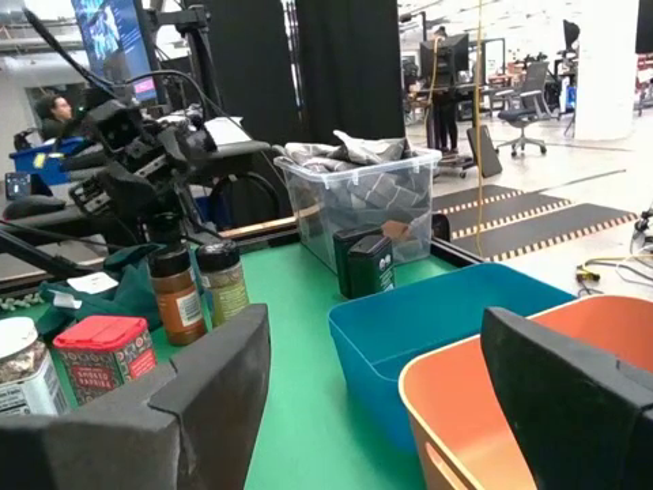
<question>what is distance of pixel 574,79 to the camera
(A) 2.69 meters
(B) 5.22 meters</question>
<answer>(B) 5.22 meters</answer>
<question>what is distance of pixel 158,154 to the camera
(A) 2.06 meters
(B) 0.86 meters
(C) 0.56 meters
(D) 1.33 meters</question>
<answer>(C) 0.56 meters</answer>
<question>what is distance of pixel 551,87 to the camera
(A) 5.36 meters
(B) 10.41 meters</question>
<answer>(A) 5.36 meters</answer>
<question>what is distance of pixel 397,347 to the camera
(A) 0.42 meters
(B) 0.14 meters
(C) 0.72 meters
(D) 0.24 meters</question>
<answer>(A) 0.42 meters</answer>
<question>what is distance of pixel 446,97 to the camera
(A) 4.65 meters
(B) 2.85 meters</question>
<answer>(A) 4.65 meters</answer>
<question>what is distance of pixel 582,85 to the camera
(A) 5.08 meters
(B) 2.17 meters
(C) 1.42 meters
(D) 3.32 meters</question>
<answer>(A) 5.08 meters</answer>
